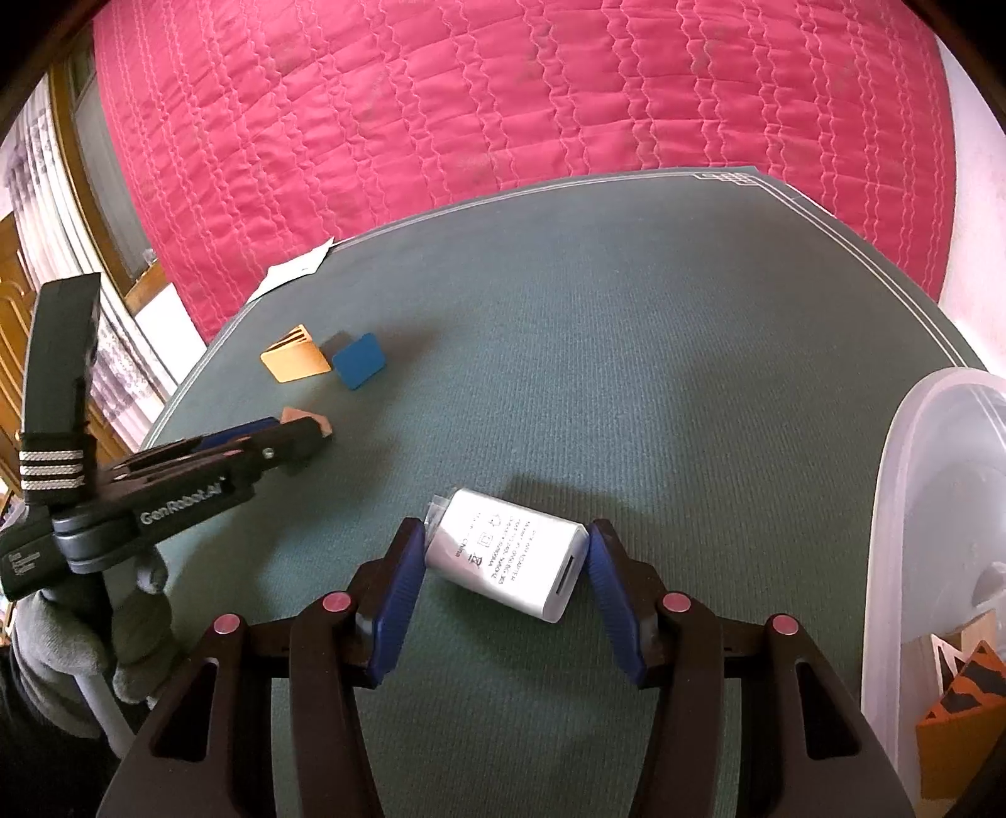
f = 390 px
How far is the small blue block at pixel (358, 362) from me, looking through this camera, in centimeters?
22.2cm.

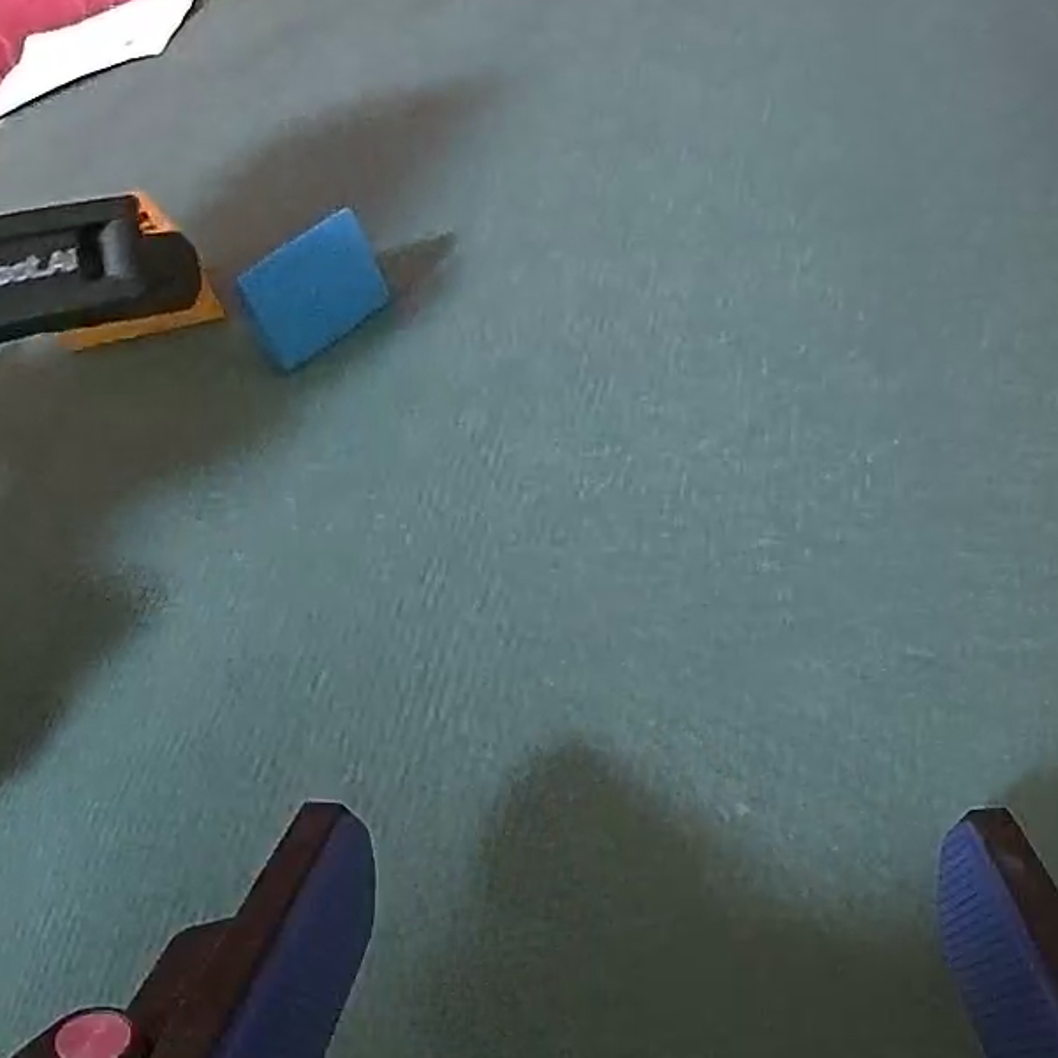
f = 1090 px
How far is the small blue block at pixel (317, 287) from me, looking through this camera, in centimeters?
22.6cm.

